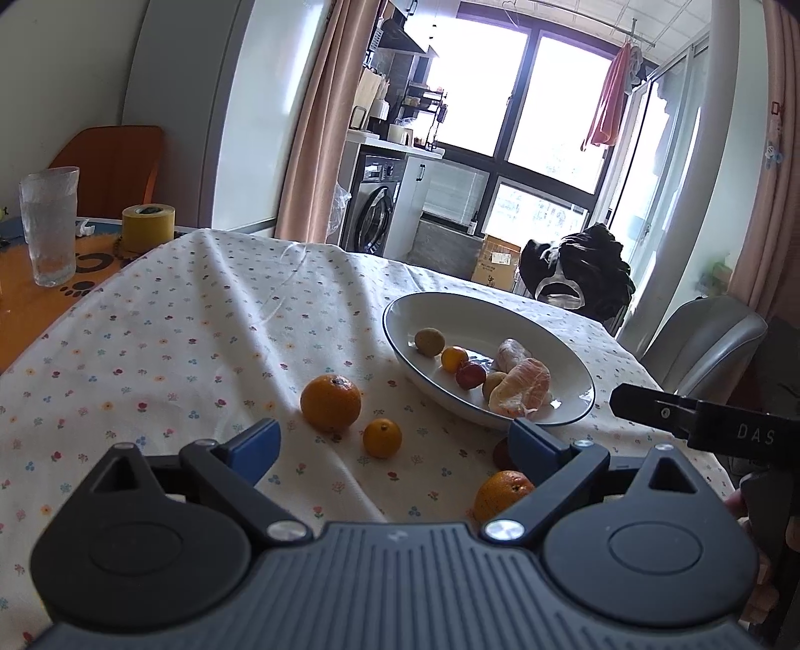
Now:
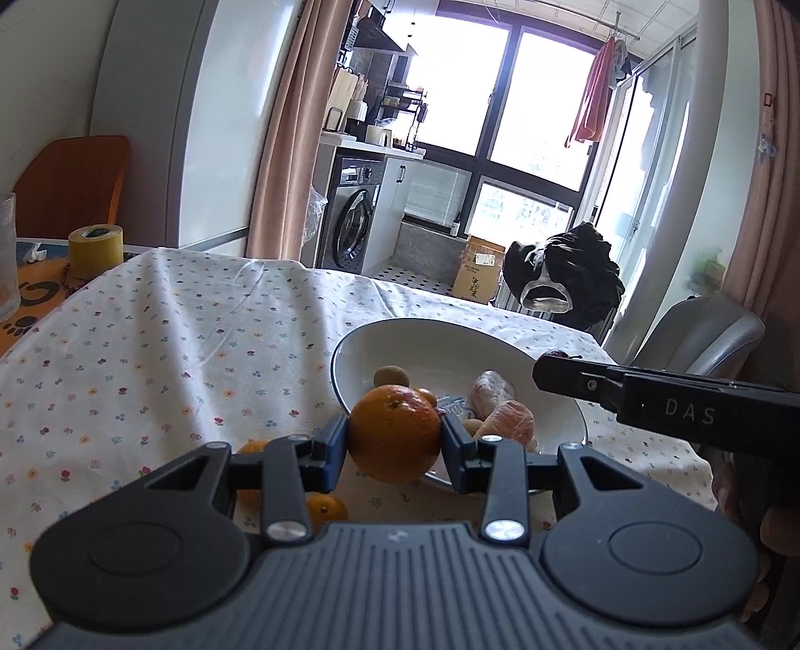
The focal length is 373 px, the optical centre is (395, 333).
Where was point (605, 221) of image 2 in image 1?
[618, 224]
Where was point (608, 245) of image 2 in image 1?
[620, 246]
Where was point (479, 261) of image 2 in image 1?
[495, 260]
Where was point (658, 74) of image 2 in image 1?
[673, 80]
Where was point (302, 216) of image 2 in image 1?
[327, 210]
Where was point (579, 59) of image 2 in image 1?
[596, 64]
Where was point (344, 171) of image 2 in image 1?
[367, 168]
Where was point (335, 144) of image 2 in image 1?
[359, 142]
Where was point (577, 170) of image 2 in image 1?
[592, 173]
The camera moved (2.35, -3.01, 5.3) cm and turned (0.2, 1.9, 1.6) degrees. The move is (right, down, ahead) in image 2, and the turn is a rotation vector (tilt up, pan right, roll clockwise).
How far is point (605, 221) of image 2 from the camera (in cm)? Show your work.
Match in image 1: (618, 224)
Lens distortion: too large to triangulate
Estimated depth ~ 182.9 cm
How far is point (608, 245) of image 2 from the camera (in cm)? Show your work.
Match in image 1: (620, 246)
Lens distortion: too large to triangulate
Estimated depth ~ 112.5 cm
